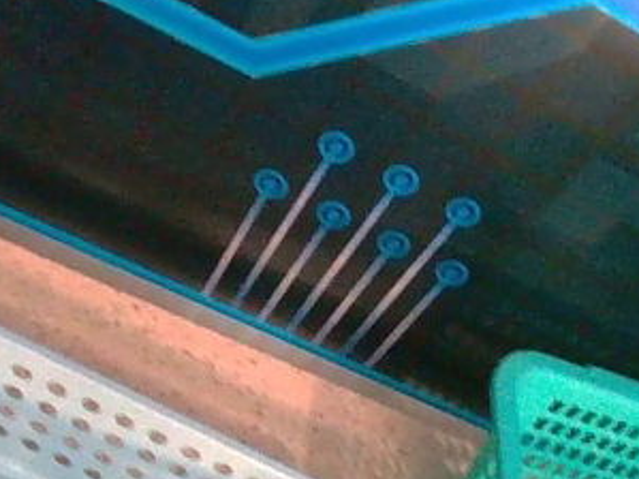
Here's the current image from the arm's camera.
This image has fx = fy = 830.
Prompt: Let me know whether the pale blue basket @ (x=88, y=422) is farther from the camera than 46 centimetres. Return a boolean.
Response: False

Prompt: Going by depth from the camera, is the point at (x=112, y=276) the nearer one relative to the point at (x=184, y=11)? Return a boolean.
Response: False

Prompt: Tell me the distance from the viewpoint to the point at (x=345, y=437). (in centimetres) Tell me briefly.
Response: 46.4 centimetres from the camera.

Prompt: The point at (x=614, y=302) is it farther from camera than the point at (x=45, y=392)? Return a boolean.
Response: True

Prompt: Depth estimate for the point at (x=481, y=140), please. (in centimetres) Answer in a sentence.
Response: The camera is 39.7 centimetres from the point at (x=481, y=140).

